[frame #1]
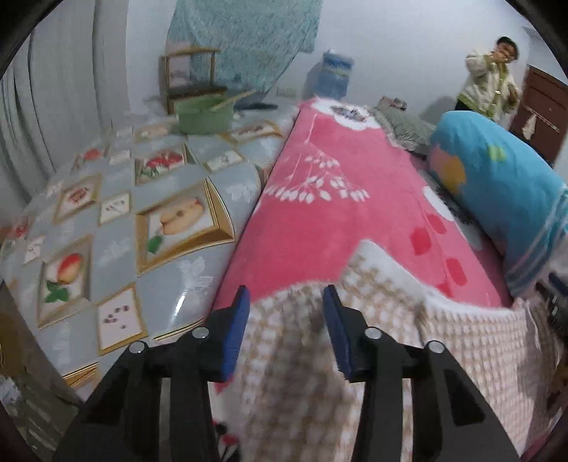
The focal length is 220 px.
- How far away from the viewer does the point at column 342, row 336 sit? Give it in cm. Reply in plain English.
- Approximately 8.2 centimetres.
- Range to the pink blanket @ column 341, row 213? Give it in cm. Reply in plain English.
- Somewhere near 27.1 centimetres.
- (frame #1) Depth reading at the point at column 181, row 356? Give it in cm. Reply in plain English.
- The camera is 6.4 centimetres from the point at column 181, row 356.
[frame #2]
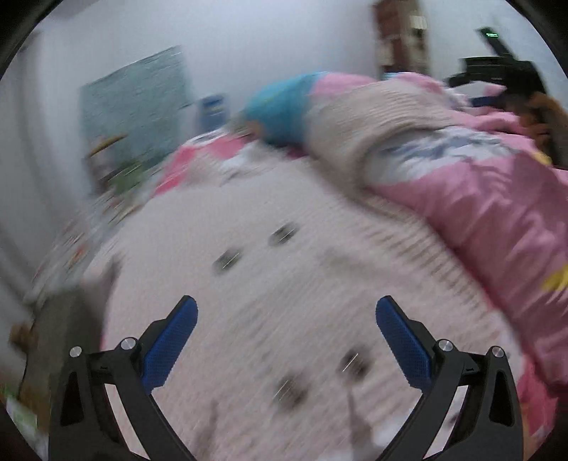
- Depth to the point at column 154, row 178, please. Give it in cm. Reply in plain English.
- Roughly 74.4 centimetres from the viewpoint.
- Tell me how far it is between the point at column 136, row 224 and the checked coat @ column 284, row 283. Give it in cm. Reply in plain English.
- They're about 34.6 centimetres apart.
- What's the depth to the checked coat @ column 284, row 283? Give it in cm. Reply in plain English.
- Maybe 23.0 centimetres.
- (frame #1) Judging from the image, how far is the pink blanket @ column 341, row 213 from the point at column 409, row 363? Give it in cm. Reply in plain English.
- Estimated: 22.5 centimetres.
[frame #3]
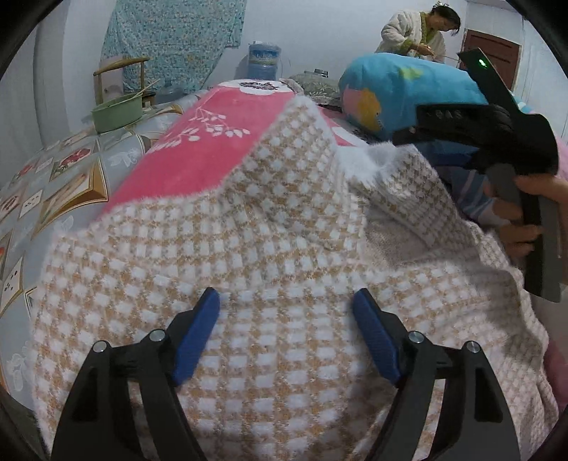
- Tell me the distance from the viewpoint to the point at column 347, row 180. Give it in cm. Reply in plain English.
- Approximately 19.1 centimetres.
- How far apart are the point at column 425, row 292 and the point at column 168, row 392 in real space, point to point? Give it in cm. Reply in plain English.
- About 14.0 centimetres.
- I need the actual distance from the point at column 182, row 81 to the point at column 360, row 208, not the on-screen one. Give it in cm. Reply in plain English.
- Roughly 191.2 centimetres.
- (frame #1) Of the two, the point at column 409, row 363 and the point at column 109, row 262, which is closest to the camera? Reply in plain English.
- Going with the point at column 409, row 363.
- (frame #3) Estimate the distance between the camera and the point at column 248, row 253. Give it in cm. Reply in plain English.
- 12.7 centimetres, roughly.
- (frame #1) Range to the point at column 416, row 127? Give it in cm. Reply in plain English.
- Roughly 52.0 centimetres.
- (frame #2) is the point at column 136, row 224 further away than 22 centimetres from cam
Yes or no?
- yes
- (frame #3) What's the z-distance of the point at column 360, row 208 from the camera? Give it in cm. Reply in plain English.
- I'd say 17.6 centimetres.
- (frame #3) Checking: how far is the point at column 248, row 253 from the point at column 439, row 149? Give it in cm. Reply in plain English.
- Approximately 34.5 centimetres.
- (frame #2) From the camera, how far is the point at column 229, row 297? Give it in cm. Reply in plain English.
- About 23.1 centimetres.
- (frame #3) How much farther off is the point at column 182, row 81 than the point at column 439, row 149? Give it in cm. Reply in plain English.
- by 105.0 centimetres
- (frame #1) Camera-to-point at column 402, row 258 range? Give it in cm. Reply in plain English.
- Roughly 23.8 centimetres.
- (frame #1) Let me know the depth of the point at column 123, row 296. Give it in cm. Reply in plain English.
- The depth is 18.5 centimetres.
